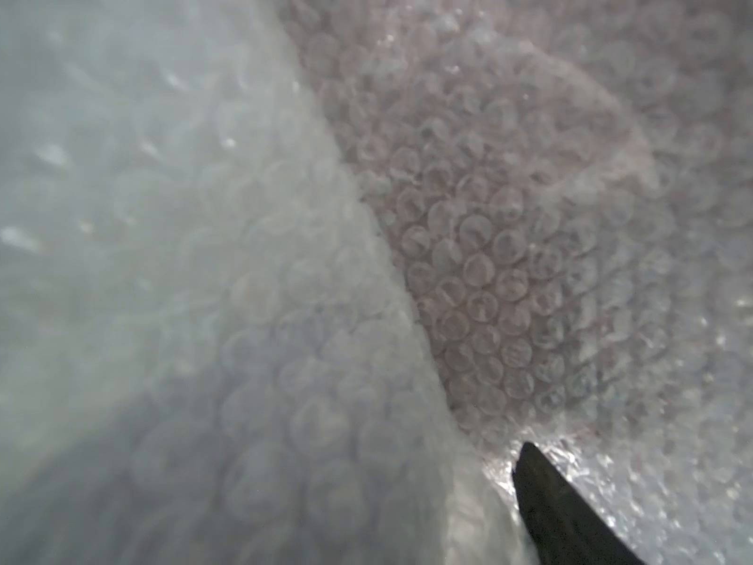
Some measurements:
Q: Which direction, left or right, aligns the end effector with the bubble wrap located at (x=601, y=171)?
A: Right
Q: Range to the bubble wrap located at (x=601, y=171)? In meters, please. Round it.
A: ~0.08 metres
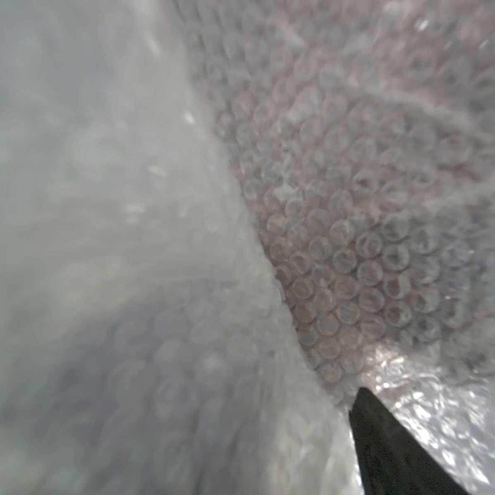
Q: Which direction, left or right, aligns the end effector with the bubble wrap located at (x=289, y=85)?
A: Right
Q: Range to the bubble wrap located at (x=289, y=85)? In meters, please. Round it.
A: ~0.11 metres
